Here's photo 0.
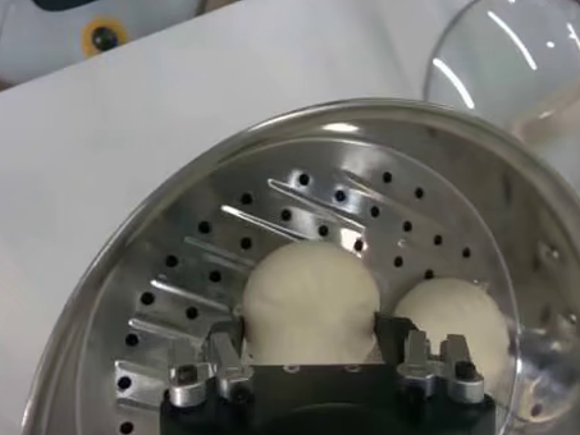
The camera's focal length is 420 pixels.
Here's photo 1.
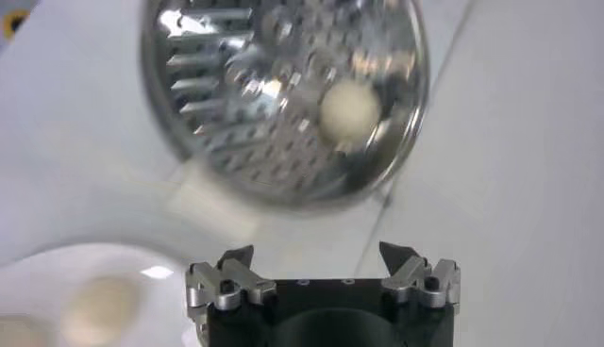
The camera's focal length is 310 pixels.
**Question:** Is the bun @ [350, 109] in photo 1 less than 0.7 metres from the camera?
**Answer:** yes

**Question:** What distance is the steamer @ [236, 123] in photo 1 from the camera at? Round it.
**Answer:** 0.33 metres

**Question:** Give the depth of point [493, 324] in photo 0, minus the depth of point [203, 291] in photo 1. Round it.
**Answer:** 0.08 metres

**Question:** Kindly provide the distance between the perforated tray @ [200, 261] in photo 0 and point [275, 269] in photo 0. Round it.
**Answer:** 0.04 metres

